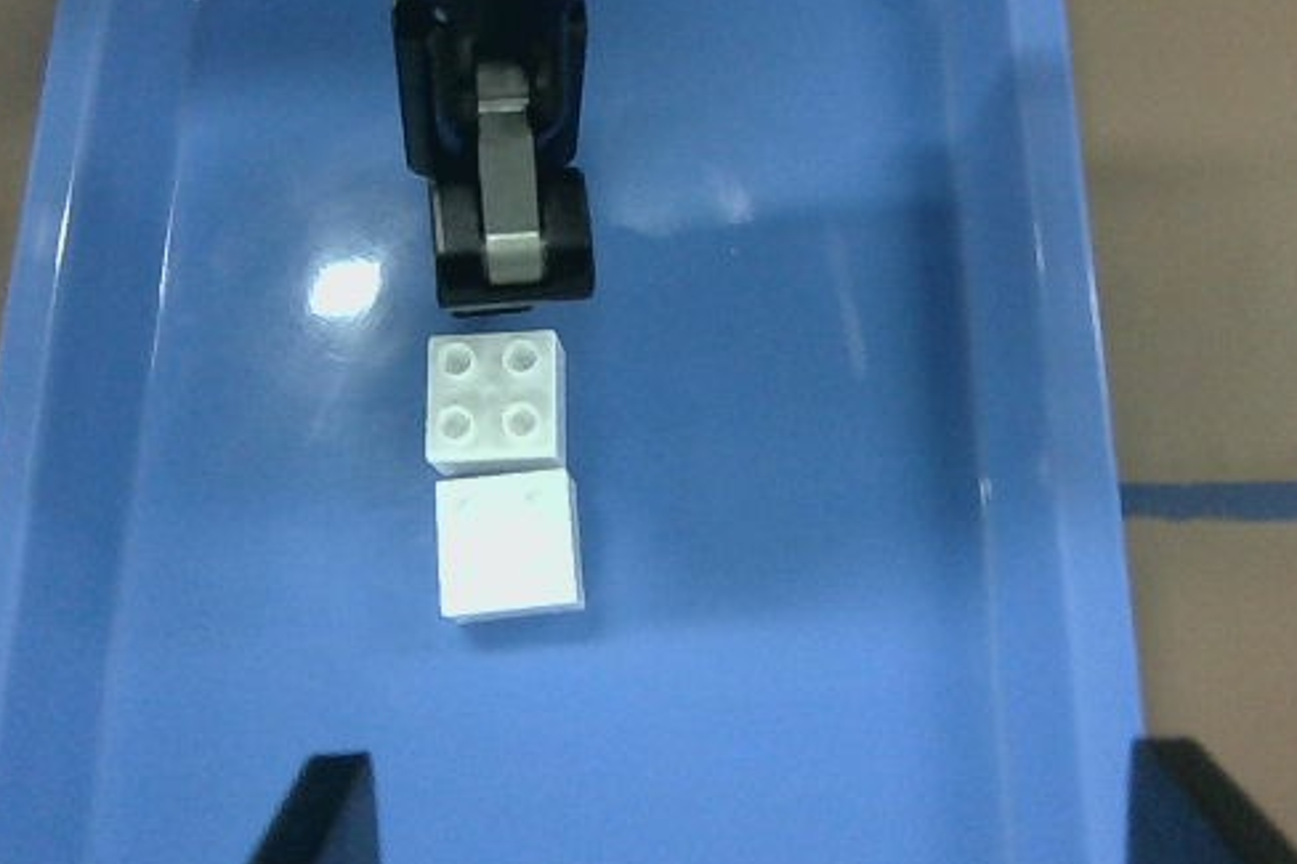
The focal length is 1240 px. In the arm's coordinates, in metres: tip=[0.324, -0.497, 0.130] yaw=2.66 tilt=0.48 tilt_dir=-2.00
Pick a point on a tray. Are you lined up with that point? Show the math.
Tray: pixel (827, 727)
Where the gripper would land: (726, 788)
Error right in the picture ~ 0.023 m
Error up in the picture ~ 0.013 m
Picture right, in the arm's axes = (cos(yaw), sin(yaw)) = (cos(2.66), sin(2.66)) = (-0.886, 0.463)
Picture up, in the arm's axes = (-sin(yaw), cos(yaw)) = (-0.463, -0.886)
Move = error right * picture right + error up * picture up = 0.023 * (-0.886, 0.463) + 0.013 * (-0.463, -0.886) = (-0.026, -0.001) m
Target = tip + move = (0.324, -0.497) + (-0.026, -0.001) = (0.298, -0.498) m
Length of the move = sqrt((-0.026)**2 + (-0.001)**2) = 0.026 m
Lined up (within 0.02 m)? 0.026 >= 0.02, so no
